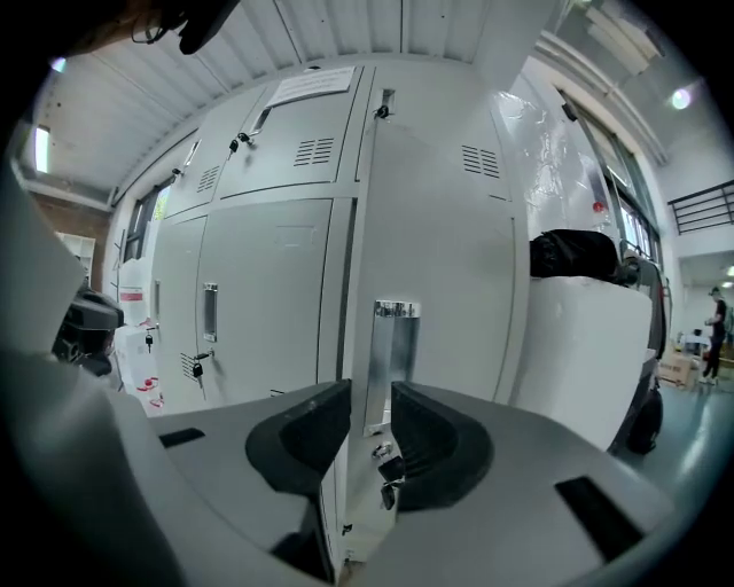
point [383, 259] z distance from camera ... 216mm.
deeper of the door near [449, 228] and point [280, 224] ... Point [280, 224].
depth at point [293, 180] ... 260mm.
